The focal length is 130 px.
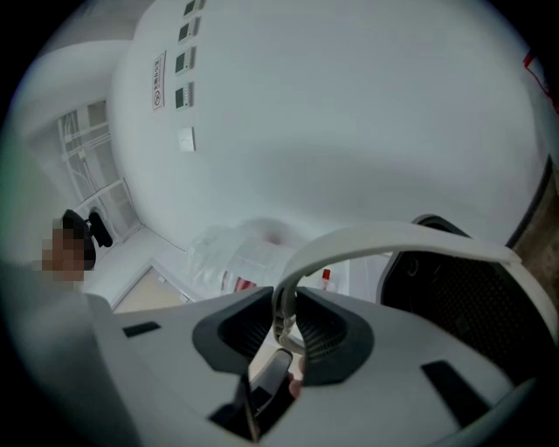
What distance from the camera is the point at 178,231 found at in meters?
0.811

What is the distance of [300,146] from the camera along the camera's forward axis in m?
0.281

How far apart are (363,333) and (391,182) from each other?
33.1cm

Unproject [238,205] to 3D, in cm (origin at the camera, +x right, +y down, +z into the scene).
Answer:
(-15.7, -6.3, 45.5)

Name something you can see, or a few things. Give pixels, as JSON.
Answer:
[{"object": "handle", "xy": [393, 237]}]

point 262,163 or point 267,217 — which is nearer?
point 262,163

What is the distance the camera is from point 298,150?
0.289m

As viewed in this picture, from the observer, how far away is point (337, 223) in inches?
14.23

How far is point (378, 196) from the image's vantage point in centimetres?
27.8

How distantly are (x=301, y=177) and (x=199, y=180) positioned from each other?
399 millimetres

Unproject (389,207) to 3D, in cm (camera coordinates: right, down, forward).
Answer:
(27.1, -4.0, 27.9)

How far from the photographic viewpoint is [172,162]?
0.454 m

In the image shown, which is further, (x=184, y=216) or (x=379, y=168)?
(x=184, y=216)

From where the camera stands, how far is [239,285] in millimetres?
314

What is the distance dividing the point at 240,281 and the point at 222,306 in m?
0.281

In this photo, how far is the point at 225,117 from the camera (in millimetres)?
289

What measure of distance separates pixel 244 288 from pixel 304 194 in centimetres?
29.4

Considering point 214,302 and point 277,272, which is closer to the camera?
point 214,302
